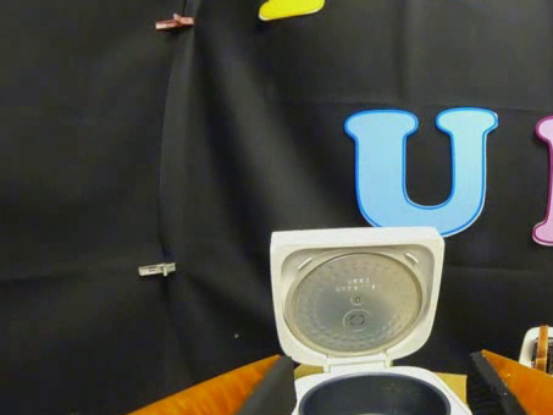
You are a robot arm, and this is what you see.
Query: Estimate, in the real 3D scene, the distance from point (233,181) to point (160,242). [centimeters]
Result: 29.0 cm.
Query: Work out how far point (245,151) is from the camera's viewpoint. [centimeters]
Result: 95.3 cm.
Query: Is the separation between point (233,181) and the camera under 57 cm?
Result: No.
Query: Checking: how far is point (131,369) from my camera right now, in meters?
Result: 0.930 m.
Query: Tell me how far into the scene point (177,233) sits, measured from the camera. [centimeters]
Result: 104.9 cm.
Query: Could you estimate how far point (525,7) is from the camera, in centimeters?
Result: 61.8 cm.
